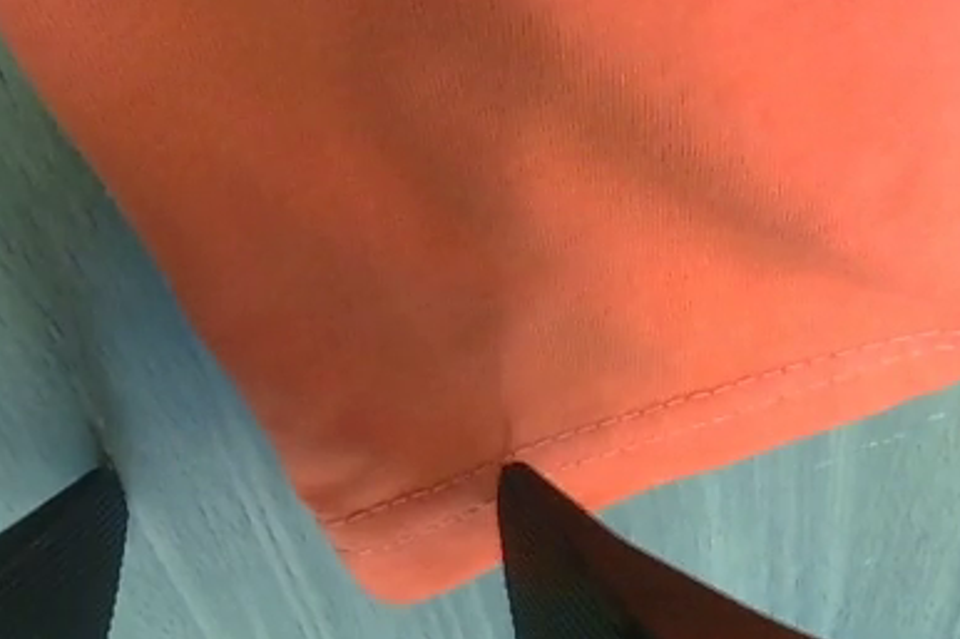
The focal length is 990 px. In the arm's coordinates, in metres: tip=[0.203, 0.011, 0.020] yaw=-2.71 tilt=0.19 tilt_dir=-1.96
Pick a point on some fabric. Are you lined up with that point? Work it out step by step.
Fabric: pixel (615, 120)
Going straight down, the gripper lands at: (303, 468)
Gap right in the image ≈ 0.040 m
Gap up in the image ≈ 0.056 m
Image right, in the arm's axes = (cos(yaw), sin(yaw)) = (cos(-2.71), sin(-2.71)) = (-0.908, -0.418)
Image up, in the arm's axes = (-sin(yaw), cos(yaw)) = (0.418, -0.908)
Move = gap right · image right + gap up · image up = 0.040 · (-0.908, -0.418) + 0.056 · (0.418, -0.908) = (-0.013, -0.068) m
Goal = tip + move = (0.203, 0.011) + (-0.013, -0.068) = (0.190, -0.057) m
Length of the move = √((-0.013)² + (-0.068)²) = 0.069 m
Lined up (within 0.02 m)? 0.069 ≥ 0.02, so no
